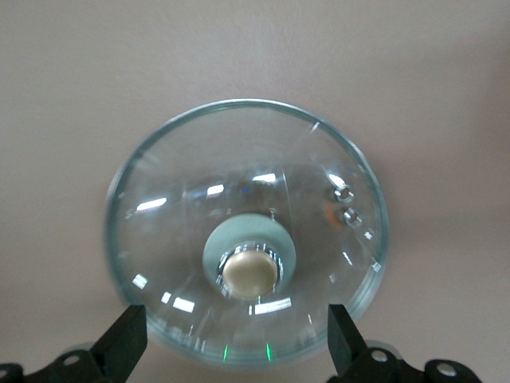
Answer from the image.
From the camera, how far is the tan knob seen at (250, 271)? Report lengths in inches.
8.1
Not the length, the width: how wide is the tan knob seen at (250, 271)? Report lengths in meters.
0.036
